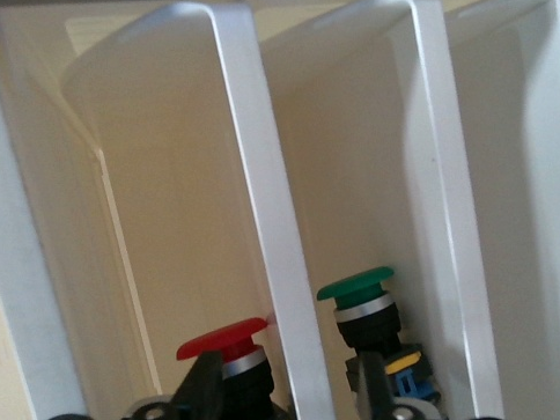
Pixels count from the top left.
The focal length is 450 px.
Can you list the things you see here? I can see a red push button, a green push button, pale bins or compartments with dividers, and dark gripper parts at the bottom edge.
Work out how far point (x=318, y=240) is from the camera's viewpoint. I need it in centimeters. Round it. The camera is 27 cm from point (x=318, y=240).
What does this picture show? It shows a tilted close-up of pale, open compartments side by side, with two mushroom-shaped push buttons, one red and one green, near the bottom beside dark gripper parts.
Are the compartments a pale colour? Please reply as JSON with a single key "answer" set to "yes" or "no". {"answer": "yes"}
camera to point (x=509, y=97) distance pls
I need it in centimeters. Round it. Approximately 20 cm.
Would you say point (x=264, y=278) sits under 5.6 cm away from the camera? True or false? false
